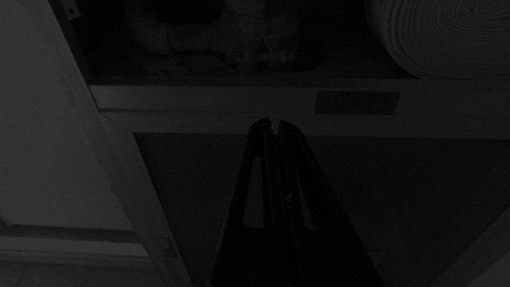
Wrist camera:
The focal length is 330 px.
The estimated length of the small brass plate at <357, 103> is 90mm.
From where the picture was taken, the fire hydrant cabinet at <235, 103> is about 381mm away.
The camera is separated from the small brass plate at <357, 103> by 366mm.
